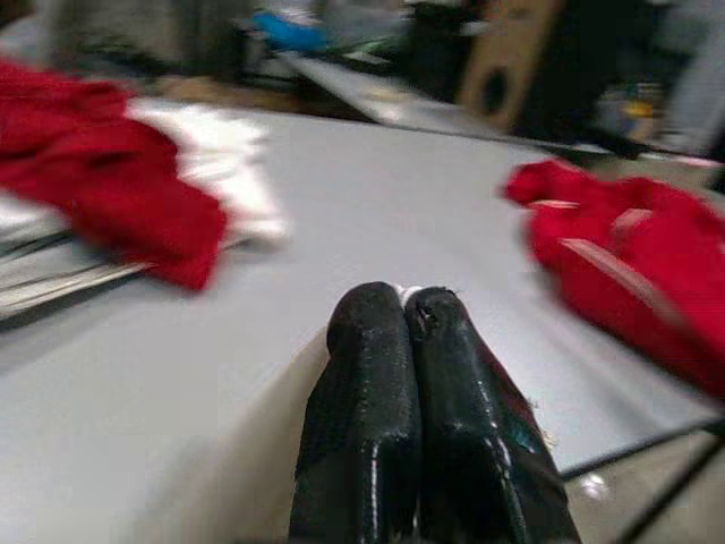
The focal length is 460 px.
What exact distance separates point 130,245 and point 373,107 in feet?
2.401

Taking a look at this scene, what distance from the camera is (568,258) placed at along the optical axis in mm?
438

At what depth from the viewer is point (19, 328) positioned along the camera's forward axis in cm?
25.1

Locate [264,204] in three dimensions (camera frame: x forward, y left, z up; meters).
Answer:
(0.420, 0.093, 0.061)

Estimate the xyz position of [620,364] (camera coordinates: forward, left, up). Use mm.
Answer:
(349, -193, -70)

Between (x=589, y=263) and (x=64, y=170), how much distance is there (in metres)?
0.411

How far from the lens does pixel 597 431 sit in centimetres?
28.3

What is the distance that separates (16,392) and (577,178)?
0.668m

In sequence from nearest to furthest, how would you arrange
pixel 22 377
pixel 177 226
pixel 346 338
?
pixel 346 338, pixel 22 377, pixel 177 226

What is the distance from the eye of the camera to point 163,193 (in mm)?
300

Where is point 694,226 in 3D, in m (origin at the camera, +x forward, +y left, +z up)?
(0.497, -0.357, 0.050)

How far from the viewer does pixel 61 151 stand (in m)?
0.267

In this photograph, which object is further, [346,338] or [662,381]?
[662,381]

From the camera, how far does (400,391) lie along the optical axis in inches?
2.41

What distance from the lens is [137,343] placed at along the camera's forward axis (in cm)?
25.8

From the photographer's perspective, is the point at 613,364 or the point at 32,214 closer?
the point at 32,214

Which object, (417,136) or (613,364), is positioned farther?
(417,136)

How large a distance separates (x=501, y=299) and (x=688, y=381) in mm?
153

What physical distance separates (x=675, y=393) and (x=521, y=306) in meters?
0.125

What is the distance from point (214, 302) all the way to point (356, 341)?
25.5cm

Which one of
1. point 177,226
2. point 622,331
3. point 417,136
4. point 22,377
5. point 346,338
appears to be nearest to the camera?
point 346,338

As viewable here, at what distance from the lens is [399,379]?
0.207ft

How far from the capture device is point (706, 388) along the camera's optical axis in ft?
1.141
